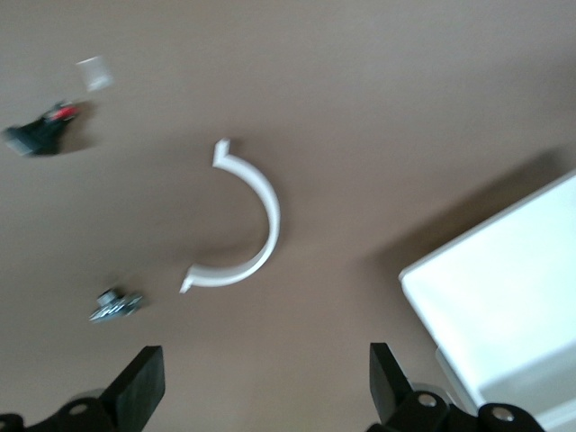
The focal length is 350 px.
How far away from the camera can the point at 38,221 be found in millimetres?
421

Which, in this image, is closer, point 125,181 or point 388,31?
point 388,31

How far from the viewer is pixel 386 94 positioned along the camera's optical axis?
1.224 ft

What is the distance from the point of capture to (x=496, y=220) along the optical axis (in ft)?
1.133

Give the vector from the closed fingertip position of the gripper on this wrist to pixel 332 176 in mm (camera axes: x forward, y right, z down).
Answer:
(240, 59, -112)

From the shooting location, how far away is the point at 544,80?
1.210 ft

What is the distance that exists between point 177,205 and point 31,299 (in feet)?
0.811

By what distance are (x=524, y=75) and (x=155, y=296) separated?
0.507 meters

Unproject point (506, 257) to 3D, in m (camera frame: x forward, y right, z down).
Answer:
(0.367, 0.228, 0.040)

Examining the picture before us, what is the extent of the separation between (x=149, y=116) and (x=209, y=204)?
11.6cm

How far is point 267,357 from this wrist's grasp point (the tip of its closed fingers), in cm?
36.2

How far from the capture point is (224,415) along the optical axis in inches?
21.24

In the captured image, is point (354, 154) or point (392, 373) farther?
point (354, 154)

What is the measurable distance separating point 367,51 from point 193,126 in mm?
201

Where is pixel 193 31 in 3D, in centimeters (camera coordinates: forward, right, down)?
(34.9, -9.8, -19.1)

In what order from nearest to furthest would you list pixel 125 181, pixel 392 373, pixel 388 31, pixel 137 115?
pixel 392 373
pixel 388 31
pixel 137 115
pixel 125 181

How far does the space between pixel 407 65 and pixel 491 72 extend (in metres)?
0.091

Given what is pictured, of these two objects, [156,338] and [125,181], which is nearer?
[125,181]

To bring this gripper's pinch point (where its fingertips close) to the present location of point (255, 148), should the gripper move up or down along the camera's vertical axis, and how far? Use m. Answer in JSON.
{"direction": "up", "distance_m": 0.142}

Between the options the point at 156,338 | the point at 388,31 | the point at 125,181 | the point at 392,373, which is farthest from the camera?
the point at 156,338

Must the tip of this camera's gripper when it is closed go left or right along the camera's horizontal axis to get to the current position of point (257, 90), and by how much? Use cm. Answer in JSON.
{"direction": "left", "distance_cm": 2.5}

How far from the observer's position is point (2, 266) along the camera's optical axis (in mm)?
443

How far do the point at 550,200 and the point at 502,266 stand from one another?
3.20 inches

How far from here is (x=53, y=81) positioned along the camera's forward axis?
1.197 feet

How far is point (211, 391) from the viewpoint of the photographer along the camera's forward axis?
0.521 m

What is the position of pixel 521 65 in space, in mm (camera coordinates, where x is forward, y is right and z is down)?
(363, 243, -163)

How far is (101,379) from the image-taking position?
1.675 ft
